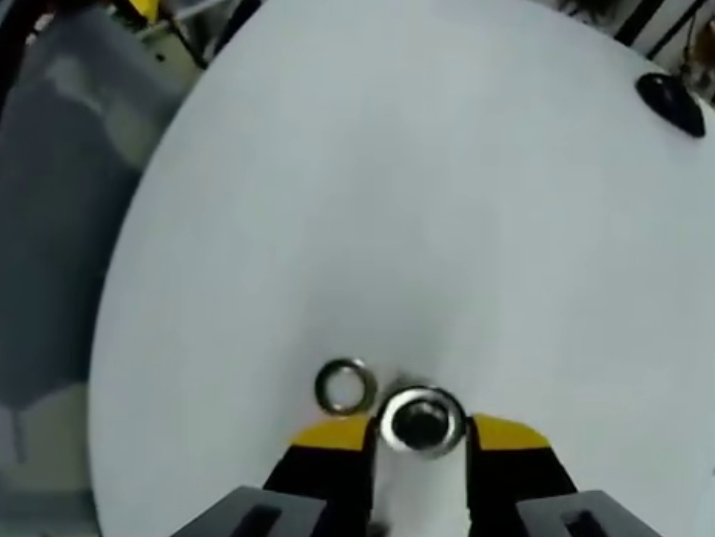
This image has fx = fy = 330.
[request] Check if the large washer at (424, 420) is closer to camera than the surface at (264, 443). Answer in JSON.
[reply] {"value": true}
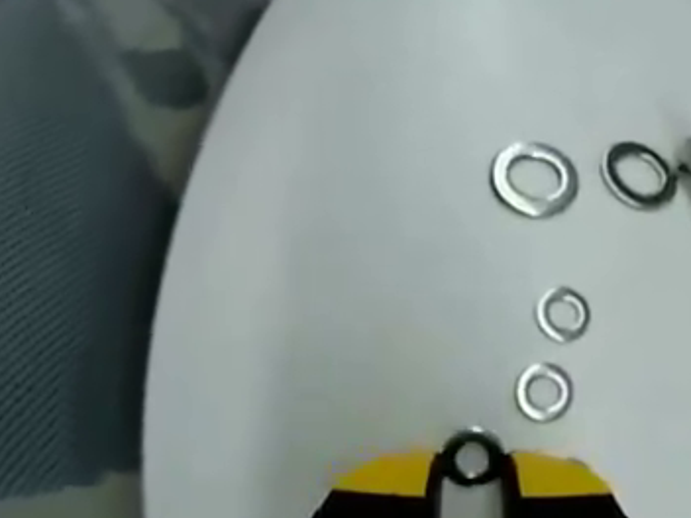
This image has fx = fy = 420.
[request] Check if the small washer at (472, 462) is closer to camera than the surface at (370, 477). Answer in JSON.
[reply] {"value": false}
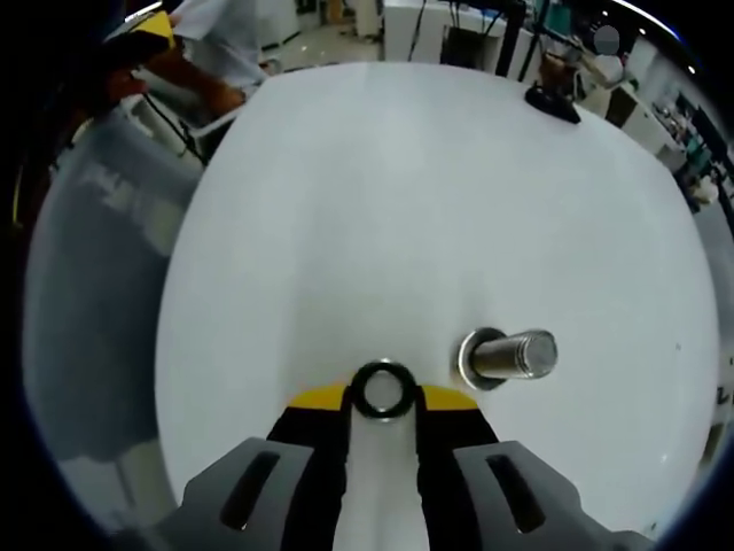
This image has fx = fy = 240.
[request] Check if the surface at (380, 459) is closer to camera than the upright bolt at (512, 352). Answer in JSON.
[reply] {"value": false}
